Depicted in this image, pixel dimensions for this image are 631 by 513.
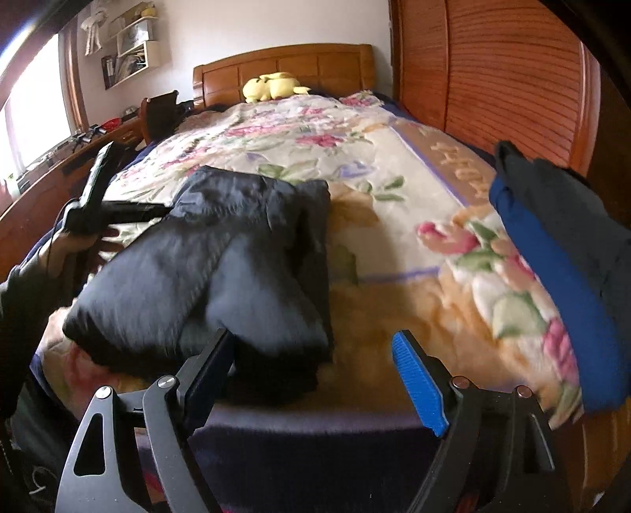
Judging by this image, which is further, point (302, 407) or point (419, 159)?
point (419, 159)

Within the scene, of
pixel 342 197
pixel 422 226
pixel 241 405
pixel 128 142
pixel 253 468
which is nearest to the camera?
pixel 253 468

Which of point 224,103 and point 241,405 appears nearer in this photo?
point 241,405

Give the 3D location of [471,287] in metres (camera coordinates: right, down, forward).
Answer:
(0.181, 0.021, 0.238)

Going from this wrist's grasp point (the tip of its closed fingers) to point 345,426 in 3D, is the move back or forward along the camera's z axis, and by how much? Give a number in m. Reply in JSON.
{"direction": "forward", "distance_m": 0.029}

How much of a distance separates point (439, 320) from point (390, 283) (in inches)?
3.02

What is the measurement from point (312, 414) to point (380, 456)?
6.4 cm

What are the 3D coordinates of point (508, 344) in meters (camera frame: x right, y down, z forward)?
(0.185, 0.072, 0.170)

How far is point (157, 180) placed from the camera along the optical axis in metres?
0.660

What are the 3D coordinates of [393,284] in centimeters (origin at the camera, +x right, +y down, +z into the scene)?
(9.3, 1.9, 27.5)

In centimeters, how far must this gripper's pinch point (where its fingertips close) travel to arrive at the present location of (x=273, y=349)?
3.7

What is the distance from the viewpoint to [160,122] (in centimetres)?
116.5

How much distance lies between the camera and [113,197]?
65.3 centimetres

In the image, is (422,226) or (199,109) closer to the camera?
(422,226)

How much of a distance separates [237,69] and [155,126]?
83.5cm

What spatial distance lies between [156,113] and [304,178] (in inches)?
54.50

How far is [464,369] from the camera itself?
6.68 inches

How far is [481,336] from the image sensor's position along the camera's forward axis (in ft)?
0.616

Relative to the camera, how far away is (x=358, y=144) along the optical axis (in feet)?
2.164

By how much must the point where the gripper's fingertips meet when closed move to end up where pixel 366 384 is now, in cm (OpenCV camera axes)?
(4.2, 6.1, 5.6)

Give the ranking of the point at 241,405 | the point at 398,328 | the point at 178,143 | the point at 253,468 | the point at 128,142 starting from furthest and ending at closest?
the point at 128,142, the point at 178,143, the point at 398,328, the point at 241,405, the point at 253,468

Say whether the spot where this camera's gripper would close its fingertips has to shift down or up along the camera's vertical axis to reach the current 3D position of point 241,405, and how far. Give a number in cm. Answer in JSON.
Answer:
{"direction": "down", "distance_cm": 7.7}

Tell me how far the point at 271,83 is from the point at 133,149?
46.95 inches

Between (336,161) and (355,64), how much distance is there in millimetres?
1535

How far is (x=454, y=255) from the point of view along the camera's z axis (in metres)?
0.295

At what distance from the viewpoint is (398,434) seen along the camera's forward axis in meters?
0.148

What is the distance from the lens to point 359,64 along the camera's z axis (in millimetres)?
1374
